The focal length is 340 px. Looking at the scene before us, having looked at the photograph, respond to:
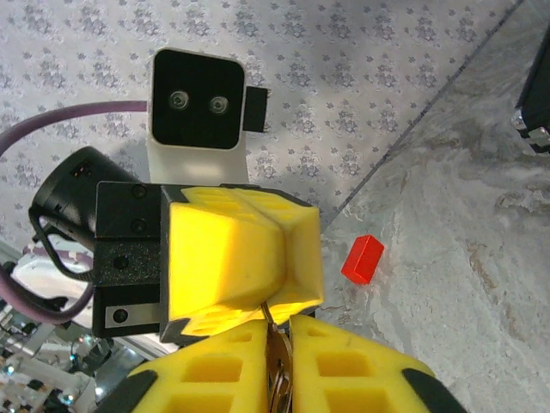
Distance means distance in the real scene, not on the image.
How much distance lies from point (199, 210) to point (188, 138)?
0.211 ft

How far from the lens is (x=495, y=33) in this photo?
61.1 centimetres

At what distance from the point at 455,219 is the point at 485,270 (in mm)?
87

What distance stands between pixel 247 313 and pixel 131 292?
0.07 m

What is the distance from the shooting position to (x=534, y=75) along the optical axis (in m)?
0.33

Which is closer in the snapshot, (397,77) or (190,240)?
(190,240)

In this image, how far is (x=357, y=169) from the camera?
66.7 centimetres

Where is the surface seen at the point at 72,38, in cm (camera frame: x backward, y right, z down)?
(-54.7, -33.6, -27.6)

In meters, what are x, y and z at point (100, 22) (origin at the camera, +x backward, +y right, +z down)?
(-0.548, -0.290, -0.302)

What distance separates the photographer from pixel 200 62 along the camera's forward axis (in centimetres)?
13.3

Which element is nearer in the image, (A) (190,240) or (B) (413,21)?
(A) (190,240)

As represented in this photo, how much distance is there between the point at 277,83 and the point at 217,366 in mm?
596

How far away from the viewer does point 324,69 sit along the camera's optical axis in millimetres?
617

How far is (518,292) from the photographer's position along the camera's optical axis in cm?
27.6

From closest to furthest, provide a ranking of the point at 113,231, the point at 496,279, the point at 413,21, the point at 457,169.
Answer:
1. the point at 113,231
2. the point at 496,279
3. the point at 457,169
4. the point at 413,21

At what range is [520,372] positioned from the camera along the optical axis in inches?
9.40

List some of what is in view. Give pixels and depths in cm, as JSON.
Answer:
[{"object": "thin silver shackle", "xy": [267, 314], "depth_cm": 8.5}]

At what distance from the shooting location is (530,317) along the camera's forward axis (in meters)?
0.26
